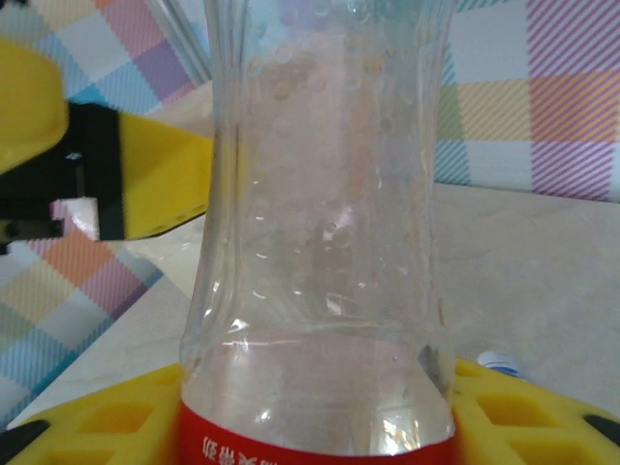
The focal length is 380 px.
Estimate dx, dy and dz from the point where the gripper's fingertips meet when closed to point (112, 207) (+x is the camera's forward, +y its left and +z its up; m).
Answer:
(0.073, 0.086, 0.046)

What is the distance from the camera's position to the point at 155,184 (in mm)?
162

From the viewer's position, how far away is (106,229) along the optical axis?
0.548 ft

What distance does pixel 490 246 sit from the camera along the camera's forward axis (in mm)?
497

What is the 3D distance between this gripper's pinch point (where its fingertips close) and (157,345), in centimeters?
59.2

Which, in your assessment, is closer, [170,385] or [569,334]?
[170,385]

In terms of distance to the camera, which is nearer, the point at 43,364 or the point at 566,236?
the point at 566,236

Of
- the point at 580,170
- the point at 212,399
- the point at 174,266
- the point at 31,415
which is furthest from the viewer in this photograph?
the point at 31,415

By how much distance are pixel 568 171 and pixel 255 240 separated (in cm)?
55.0

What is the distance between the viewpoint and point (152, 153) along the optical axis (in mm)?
161

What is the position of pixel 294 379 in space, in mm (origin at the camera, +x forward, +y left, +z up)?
(62, 2, -24)

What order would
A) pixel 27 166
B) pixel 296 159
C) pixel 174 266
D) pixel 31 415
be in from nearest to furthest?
pixel 296 159, pixel 27 166, pixel 174 266, pixel 31 415

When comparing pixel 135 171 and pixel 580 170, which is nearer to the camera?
pixel 135 171

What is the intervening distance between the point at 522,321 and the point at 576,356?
0.06 metres

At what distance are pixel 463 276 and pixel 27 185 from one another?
0.46 m

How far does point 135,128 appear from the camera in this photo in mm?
161

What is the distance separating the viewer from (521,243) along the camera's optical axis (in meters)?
0.48

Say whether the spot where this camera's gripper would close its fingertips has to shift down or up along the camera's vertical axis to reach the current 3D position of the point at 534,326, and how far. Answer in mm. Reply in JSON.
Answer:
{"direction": "down", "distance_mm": 64}

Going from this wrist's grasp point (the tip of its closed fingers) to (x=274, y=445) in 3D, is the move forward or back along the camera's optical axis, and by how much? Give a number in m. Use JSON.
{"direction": "back", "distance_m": 0.037}

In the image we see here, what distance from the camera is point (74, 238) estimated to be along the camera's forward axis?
2.241ft

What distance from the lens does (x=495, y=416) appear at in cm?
7.0

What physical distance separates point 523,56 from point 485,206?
0.20m

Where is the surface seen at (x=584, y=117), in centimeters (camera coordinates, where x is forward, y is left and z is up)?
(44.1, -32.6, 13.6)

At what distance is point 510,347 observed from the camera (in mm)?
394

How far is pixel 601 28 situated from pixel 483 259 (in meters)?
0.27

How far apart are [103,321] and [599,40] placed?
870mm

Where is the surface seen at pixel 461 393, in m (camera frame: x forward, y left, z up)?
(0.070, -0.029, -0.030)
